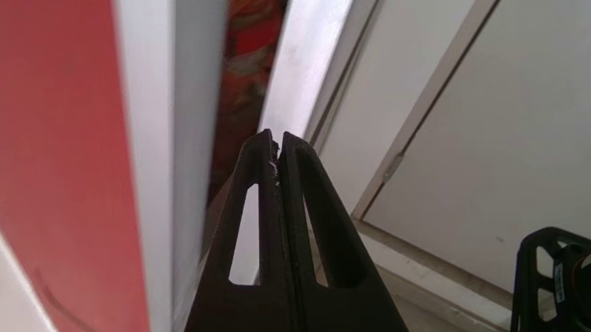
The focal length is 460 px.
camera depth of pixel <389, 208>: 138.3 centimeters
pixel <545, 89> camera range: 99.0 centimeters
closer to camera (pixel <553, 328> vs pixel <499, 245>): pixel <553, 328>
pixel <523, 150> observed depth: 110.7 centimeters
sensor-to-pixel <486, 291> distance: 150.7 centimeters
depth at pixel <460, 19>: 88.2 centimeters
